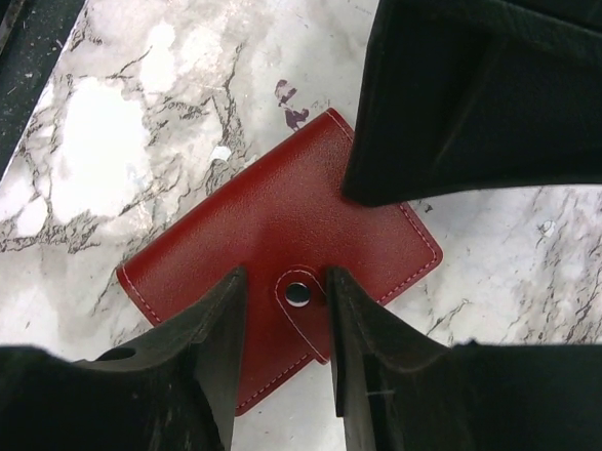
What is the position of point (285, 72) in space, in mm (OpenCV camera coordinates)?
(-6, -62, 163)

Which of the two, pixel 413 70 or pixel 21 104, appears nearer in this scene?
pixel 413 70

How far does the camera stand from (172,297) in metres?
0.152

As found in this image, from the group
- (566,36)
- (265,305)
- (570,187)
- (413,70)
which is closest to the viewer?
(566,36)

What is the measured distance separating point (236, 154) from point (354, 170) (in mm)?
60

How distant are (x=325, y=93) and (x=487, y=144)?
84 mm

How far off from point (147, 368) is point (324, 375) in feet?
0.424

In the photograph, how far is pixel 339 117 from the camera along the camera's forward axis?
15.3cm

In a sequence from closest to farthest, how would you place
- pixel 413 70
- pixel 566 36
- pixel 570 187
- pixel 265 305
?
pixel 566 36 < pixel 413 70 < pixel 265 305 < pixel 570 187

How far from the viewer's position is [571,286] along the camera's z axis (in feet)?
0.592

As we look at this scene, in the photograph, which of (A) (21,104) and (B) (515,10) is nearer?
(B) (515,10)

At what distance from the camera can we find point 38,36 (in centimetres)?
16.1

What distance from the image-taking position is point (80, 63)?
0.158 metres

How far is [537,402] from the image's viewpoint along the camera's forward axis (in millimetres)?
30

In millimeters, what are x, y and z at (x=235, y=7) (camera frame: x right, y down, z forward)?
(-26, -87, 160)

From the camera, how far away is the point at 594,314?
0.599ft

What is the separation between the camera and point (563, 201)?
0.578ft

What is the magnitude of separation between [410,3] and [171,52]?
0.387 ft

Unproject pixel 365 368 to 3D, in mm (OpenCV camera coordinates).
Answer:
(10, 22, 61)

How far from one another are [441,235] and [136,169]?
0.131 metres

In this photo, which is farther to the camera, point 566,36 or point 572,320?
point 572,320

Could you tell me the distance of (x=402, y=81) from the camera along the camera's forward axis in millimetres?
95

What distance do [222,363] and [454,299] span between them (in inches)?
4.74
